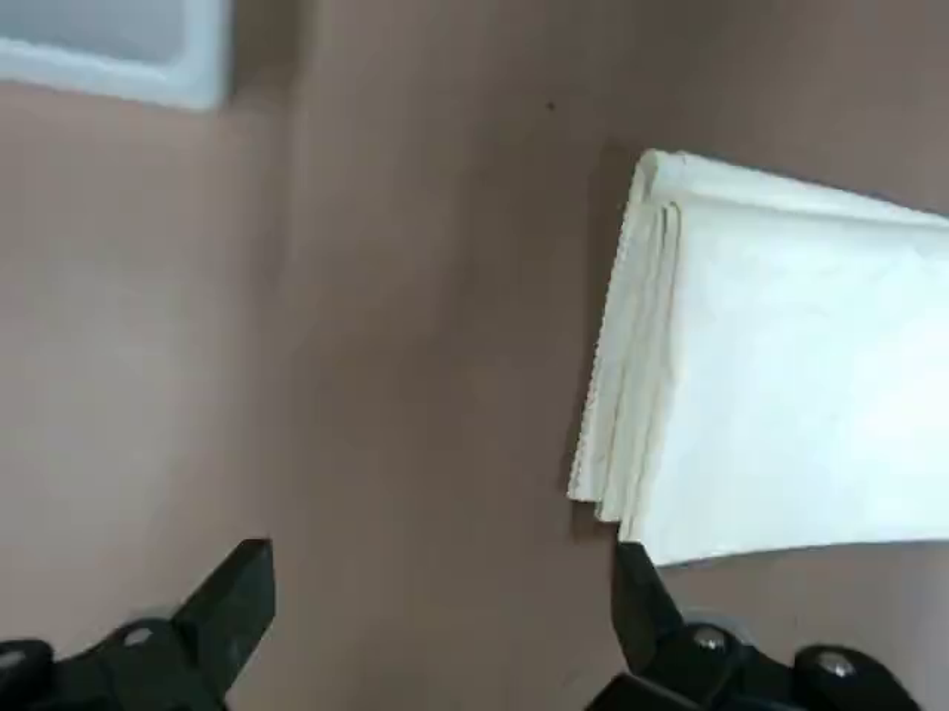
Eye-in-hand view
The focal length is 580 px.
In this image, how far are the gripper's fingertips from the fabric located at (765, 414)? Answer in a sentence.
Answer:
Right now, the fabric located at (765, 414) is 311 mm from the gripper tips.
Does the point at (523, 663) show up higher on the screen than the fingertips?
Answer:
No.
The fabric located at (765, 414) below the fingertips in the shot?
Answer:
No.
